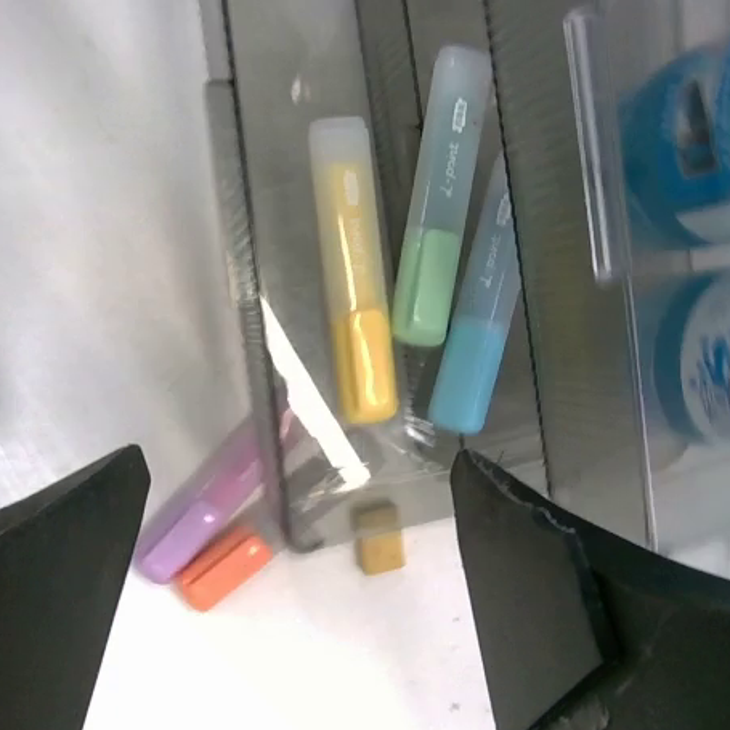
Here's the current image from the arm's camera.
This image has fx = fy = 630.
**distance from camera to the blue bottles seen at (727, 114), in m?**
Estimated at 0.169 m.

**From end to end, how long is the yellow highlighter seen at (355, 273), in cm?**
Around 11.8 cm, longest side.

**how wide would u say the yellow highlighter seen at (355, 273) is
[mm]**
I'd put it at 24 mm.

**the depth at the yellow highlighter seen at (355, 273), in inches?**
I'd estimate 9.5 in.

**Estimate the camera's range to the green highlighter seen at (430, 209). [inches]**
Somewhere near 9.7 in.

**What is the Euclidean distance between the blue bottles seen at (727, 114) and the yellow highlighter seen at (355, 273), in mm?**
125 mm

